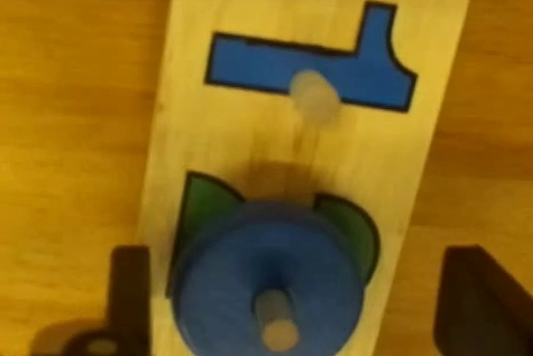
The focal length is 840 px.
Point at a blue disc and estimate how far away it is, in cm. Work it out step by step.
Pixel: (269, 247)
Edges: (185, 342), (346, 247)
Apparent size = sqrt((346 - 185)^2 + (342 - 247)^2) = 187 px
Real size: about 3.7 cm
Depth = focal length * real size / apparent size = 840 * 3.7 / 187 = 16.6 cm
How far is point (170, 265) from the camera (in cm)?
17.7
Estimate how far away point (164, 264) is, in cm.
17.8
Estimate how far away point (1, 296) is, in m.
0.186
